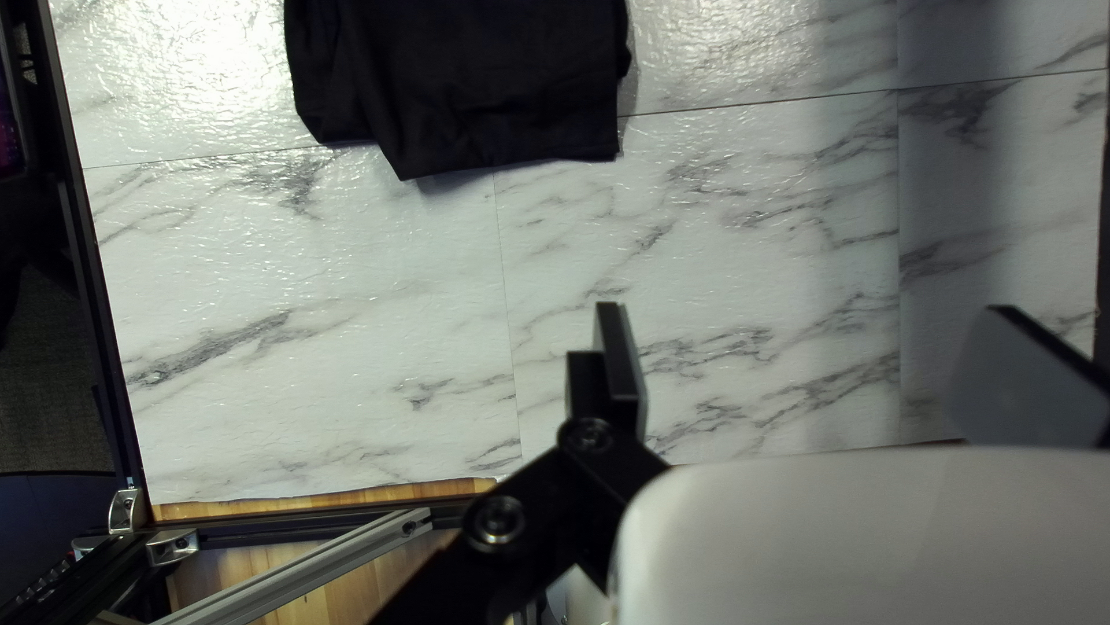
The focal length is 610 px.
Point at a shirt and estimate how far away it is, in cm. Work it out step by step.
Pixel: (486, 80)
Edges: (293, 90), (617, 90)
Apparent size = 617 - 293 = 324 px
Actual size ~ 23.6 cm
Depth = focal length * actual size / apparent size = 610 * 23.6 / 324 = 44.4 cm
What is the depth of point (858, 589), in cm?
6.3
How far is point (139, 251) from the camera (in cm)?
46.6
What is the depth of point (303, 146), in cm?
45.5
